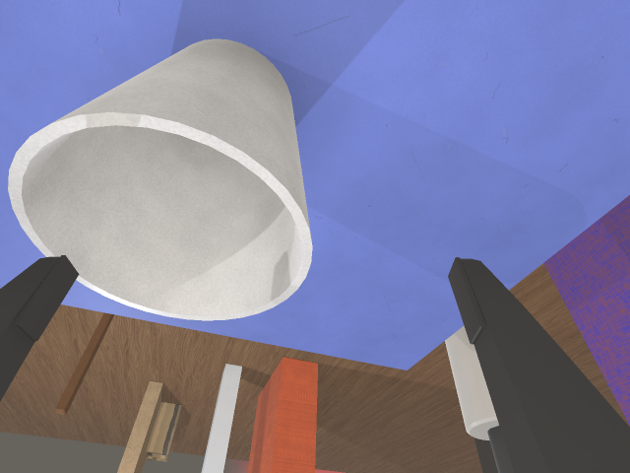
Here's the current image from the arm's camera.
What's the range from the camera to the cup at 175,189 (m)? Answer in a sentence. The distance between the camera and the cup at 175,189 comes out to 0.16 meters.
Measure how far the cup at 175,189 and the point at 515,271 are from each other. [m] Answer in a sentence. The distance of the cup at 175,189 from the point at 515,271 is about 0.22 meters.
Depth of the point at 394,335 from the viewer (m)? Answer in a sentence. The camera sees the point at 394,335 at a depth of 0.31 meters.
